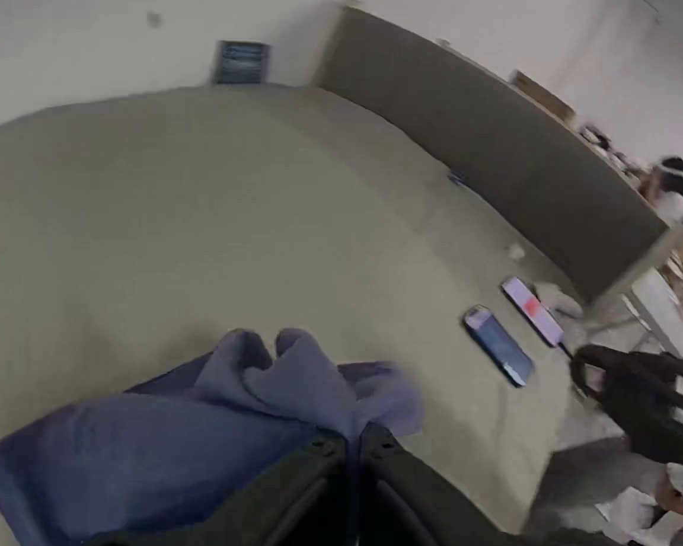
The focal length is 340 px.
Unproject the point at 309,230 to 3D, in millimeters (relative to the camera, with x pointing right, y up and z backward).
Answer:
(-51, 67, -521)

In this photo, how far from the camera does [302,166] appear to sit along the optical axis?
2.119ft

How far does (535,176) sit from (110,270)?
85.7 centimetres

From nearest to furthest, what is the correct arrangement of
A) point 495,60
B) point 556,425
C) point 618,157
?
point 556,425
point 495,60
point 618,157

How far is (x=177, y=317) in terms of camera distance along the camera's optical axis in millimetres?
342

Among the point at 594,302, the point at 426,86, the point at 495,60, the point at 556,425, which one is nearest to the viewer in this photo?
the point at 556,425

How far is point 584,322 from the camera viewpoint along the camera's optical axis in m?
0.66

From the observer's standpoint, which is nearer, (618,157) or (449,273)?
(449,273)

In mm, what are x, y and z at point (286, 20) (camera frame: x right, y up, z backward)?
(-183, 808, -875)

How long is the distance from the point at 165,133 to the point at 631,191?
101.8 centimetres

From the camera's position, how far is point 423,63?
79.6 cm

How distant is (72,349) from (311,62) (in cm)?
113.7

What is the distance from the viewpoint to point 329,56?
98.2 cm

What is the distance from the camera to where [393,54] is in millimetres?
840

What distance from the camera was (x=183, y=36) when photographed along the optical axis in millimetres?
697

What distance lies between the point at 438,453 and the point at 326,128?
75.1cm

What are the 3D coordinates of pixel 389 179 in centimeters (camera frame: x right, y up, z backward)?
(10.4, 20.5, -71.3)

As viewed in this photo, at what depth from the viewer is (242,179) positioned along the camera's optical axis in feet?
1.81

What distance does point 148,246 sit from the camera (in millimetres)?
389

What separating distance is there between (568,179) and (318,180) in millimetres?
580

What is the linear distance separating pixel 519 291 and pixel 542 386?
0.21 m

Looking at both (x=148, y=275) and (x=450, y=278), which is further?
(x=450, y=278)

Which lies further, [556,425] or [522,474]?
[556,425]
